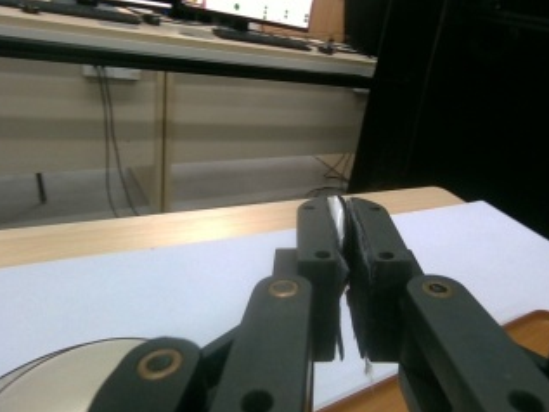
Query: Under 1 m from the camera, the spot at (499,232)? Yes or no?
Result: Yes.
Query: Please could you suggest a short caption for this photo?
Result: Robot gripper over a white-covered table
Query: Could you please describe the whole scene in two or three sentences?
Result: A dark robotic gripper reaches over a light wooden table covered with a white sheet. A round, cream-coloured item sits at the lower left, and part of a brown, wood-coloured item shows at the lower right. In the background there is a desk with computer equipment on it and cables hanging below.
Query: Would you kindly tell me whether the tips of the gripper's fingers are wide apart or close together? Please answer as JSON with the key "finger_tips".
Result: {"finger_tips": "close together"}
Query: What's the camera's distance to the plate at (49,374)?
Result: About 0.21 m.
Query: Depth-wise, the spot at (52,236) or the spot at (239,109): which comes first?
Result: The spot at (52,236).
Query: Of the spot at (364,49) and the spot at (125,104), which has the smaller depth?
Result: The spot at (125,104).
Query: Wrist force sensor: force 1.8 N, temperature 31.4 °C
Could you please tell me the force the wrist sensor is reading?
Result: The wrist sensor is reading a force of 1.8 N.
